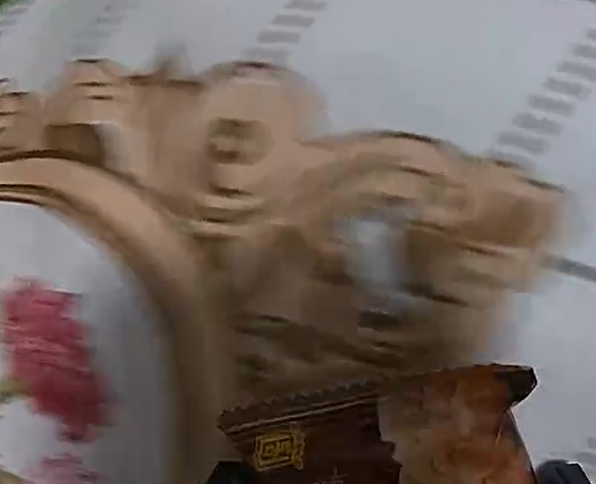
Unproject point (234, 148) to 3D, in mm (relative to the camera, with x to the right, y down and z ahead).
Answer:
(-14, -20, 120)

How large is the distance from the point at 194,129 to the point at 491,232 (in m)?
0.07

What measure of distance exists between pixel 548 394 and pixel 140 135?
0.11 m

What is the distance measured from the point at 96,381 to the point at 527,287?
3.97 inches

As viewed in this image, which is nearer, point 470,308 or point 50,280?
point 470,308

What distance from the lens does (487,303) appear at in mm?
96

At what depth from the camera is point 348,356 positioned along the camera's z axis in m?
0.11

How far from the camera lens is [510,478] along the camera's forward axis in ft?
0.27

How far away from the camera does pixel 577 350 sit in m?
0.09

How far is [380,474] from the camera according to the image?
0.290 ft

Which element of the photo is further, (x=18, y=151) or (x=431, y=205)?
(x=18, y=151)

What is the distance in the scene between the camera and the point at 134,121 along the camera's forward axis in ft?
0.43

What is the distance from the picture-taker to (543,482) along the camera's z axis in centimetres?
8.5

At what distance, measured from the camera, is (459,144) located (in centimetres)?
10.0

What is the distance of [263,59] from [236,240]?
0.04 m

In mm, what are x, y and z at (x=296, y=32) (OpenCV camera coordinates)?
(-2, -45, 116)

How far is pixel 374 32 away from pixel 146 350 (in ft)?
0.28

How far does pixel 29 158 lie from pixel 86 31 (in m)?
0.04

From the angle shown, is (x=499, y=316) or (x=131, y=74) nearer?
(x=499, y=316)

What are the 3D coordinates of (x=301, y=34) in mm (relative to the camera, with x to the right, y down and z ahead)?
(-1, -45, 115)

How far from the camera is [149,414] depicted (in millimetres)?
124
